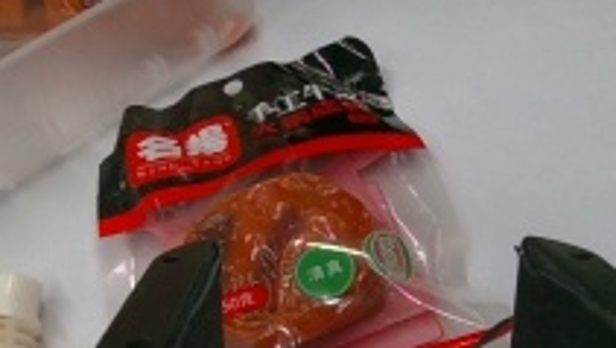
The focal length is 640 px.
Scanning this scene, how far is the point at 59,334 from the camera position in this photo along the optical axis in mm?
203

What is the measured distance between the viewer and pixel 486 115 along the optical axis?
23.6cm

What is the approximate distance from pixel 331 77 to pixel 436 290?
0.11 meters

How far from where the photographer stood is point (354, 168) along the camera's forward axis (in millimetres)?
210

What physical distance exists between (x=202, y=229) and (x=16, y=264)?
0.08 metres

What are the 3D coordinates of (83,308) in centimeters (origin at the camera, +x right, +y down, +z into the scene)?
(-7.5, 4.5, 20.9)

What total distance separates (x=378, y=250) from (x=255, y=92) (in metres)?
0.10

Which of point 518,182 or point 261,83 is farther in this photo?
point 261,83

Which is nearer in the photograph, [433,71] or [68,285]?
[68,285]

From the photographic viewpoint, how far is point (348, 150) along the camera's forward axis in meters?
0.21

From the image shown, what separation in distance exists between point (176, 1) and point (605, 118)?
0.541 ft

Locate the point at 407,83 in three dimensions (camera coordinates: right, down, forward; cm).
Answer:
(3.9, -3.5, 25.6)

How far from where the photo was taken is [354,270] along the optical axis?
175mm

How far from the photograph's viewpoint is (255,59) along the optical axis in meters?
0.28

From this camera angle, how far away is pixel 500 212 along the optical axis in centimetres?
20.5

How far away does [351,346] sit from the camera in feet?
0.55

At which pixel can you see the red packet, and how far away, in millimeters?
[305,264], 178 millimeters

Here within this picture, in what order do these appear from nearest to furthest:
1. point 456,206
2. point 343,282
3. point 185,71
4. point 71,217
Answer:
point 343,282
point 456,206
point 71,217
point 185,71
